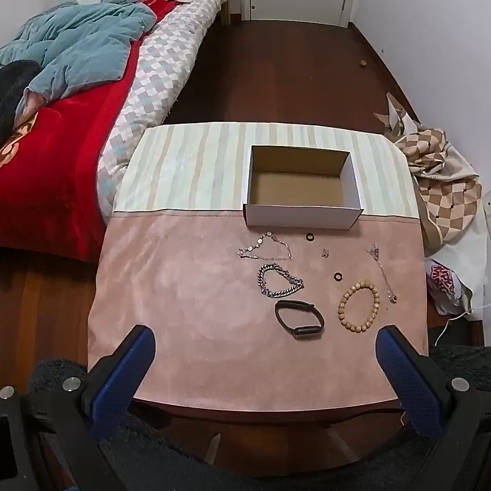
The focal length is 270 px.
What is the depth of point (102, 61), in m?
0.504
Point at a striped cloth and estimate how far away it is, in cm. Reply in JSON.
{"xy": [197, 165], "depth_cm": 48.0}
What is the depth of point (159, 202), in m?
0.448
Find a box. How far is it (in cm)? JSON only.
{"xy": [297, 187], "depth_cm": 46.5}
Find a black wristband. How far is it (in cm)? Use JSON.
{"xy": [309, 331], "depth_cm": 36.3}
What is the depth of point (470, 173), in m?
0.671
